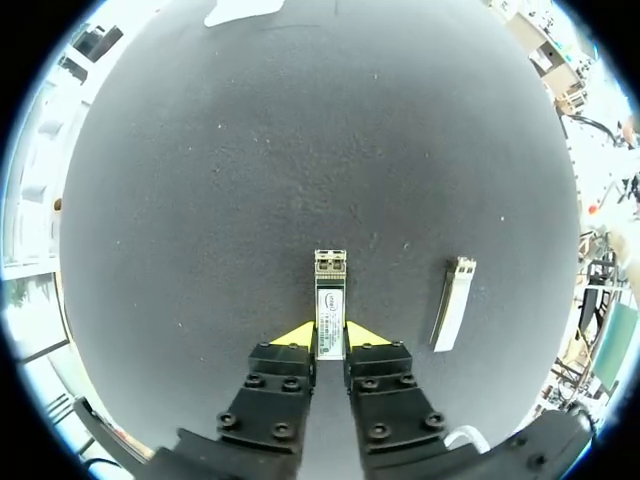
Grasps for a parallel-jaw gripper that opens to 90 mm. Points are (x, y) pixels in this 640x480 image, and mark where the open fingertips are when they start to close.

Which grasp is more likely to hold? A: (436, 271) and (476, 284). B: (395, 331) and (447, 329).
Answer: A

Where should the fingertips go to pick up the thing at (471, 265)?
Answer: [[427, 308], [473, 305]]

